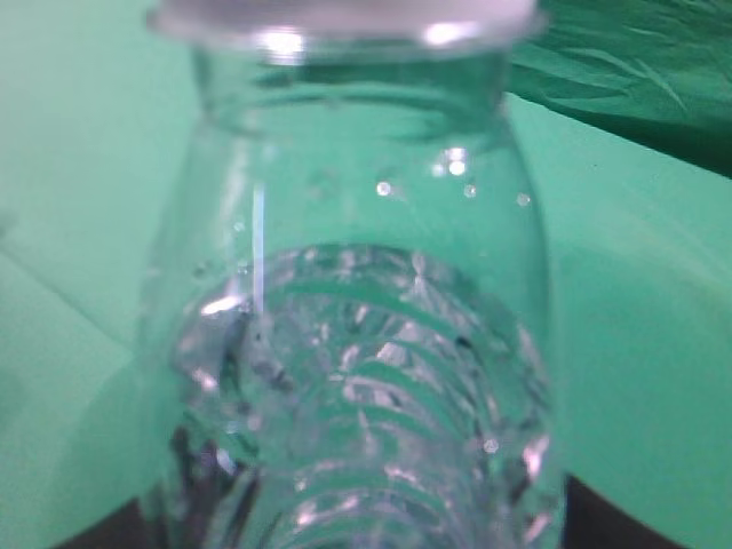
Relative to the camera, pixel (603,113) sits at a depth of 452 millimeters.
The estimated depth of pixel (209,93) from the camera is 409 millimeters.
When pixel (526,208) and pixel (72,466) are compared by camera distance, the farther is pixel (526,208).
Pixel (106,343) lies at roughly 256 millimeters from the camera.
The 3D distance between pixel (689,97) and pixel (106,343) comes to 417 millimeters.
Of pixel (689,97) and pixel (90,448), the more distant from the viewpoint is pixel (689,97).
